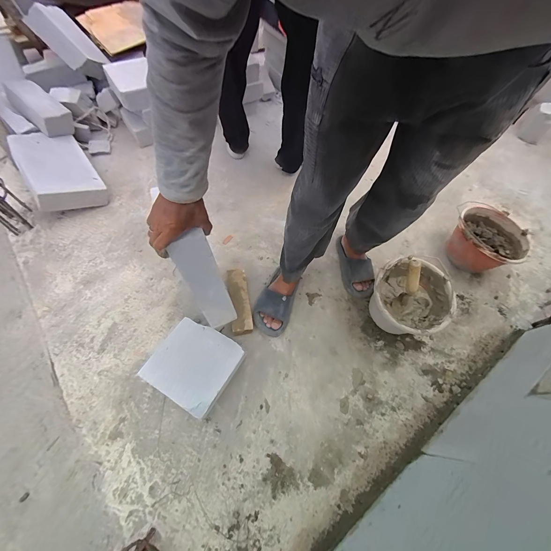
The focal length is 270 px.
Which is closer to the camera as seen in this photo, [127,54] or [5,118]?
[5,118]

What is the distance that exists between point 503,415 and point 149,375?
843mm

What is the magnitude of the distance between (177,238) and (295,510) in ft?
2.271

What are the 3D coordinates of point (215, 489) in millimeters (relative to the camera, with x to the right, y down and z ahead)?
(-145, 520, 655)

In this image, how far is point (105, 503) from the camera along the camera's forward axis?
62.7cm

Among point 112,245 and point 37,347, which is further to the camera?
point 112,245

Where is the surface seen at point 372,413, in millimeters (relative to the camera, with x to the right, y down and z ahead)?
(280, 400, 780)

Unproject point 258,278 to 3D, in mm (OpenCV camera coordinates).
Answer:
(-61, 9, 961)

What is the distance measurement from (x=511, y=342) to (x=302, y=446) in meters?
0.808

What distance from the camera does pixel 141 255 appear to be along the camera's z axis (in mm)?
930

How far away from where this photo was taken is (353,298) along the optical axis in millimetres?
944

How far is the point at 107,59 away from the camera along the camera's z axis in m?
1.137

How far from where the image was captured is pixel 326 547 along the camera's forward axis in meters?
0.614

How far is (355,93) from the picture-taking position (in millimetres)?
394

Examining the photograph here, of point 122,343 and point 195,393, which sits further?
point 122,343

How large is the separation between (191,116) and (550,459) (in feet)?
2.440

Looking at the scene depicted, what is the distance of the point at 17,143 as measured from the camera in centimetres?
92.8

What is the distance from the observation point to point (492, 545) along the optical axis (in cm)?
36.6

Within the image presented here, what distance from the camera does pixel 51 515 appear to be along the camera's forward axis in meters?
0.624

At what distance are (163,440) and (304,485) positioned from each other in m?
0.375

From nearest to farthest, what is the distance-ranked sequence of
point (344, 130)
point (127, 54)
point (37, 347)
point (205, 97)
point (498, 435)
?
point (205, 97)
point (344, 130)
point (498, 435)
point (37, 347)
point (127, 54)

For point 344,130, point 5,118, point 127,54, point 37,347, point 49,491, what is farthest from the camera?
point 127,54

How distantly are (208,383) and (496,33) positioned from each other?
75.7 cm
